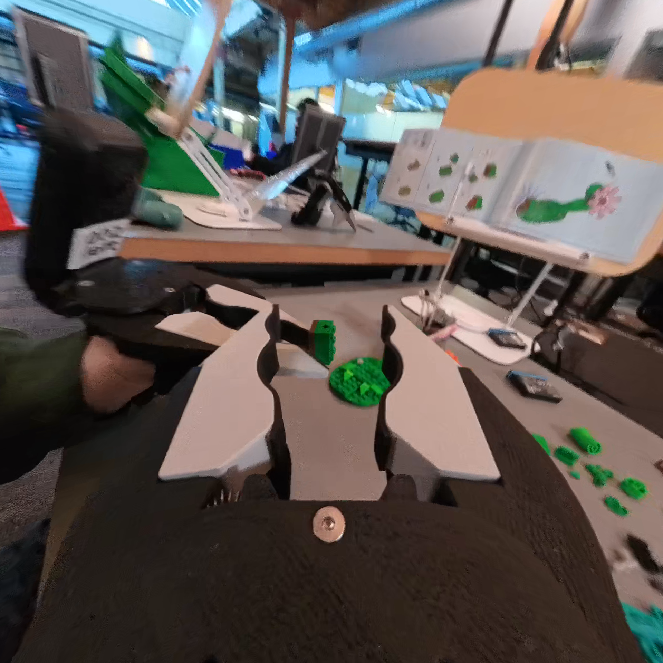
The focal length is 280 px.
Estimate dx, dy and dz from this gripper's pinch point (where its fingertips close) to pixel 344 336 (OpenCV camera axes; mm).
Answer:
(20, 21, 250)

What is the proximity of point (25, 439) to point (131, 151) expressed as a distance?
176mm

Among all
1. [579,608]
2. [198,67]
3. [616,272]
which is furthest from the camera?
[616,272]

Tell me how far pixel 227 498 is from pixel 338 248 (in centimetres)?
49.8

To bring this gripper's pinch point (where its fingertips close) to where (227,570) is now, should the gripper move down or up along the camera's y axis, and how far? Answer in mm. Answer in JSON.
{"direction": "down", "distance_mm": 52}

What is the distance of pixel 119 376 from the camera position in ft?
0.552

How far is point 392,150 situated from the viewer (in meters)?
2.237

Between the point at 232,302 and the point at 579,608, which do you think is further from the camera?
the point at 232,302

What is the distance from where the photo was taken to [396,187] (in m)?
0.498

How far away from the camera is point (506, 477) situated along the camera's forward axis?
0.201ft

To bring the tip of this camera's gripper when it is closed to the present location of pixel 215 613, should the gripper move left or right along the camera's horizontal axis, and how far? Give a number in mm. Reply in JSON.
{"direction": "left", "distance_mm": 17}

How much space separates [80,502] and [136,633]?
0.642 ft

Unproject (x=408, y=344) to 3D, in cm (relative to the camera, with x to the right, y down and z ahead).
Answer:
(2.8, 0.5, 10.2)

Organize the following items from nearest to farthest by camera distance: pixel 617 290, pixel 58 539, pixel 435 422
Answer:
pixel 435 422
pixel 58 539
pixel 617 290

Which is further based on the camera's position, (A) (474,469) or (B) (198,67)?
(B) (198,67)

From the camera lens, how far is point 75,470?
186mm

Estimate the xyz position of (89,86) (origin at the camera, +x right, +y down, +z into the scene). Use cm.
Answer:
(-100.3, -101.8, 115.4)

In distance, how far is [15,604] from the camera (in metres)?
0.189

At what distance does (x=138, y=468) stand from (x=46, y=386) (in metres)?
0.158

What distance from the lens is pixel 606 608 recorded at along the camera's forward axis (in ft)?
0.144

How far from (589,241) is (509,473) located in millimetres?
497

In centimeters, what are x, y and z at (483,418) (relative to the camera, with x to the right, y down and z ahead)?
(4.1, 2.3, 7.5)

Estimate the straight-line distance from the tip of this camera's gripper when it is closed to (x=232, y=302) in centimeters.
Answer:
7.9

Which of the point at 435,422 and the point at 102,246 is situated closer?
the point at 435,422

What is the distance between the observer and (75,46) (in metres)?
1.112

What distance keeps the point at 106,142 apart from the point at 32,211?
55mm

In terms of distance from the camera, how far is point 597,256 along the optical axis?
1.307ft
